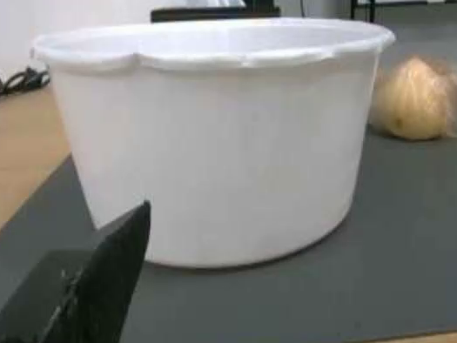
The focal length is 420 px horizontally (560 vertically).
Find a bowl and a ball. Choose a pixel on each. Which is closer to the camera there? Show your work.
Bowl: at (210, 131), depth ≈ 21.2 cm
Ball: at (419, 97), depth ≈ 42.4 cm
Compare the depths: 21.2 < 42.4
Answer: bowl
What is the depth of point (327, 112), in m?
0.24
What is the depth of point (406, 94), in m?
0.43
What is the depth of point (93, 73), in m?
0.21
